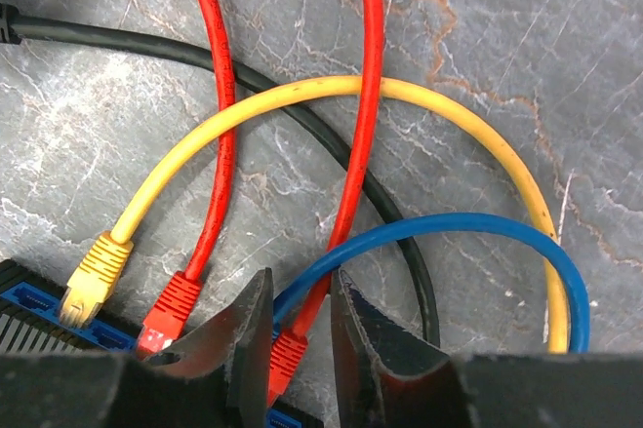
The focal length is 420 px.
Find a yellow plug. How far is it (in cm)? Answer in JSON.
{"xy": [95, 278], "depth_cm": 14.4}
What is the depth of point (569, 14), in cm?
13.7
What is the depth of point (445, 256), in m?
0.159
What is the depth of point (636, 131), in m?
0.147
